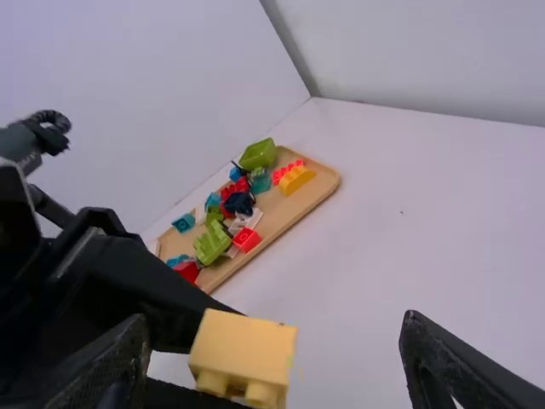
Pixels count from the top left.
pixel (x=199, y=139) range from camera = 77 cm
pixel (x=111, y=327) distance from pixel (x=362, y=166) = 44 cm
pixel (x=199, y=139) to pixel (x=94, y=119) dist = 22 cm
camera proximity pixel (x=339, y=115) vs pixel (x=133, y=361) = Pixel (x=133, y=361)
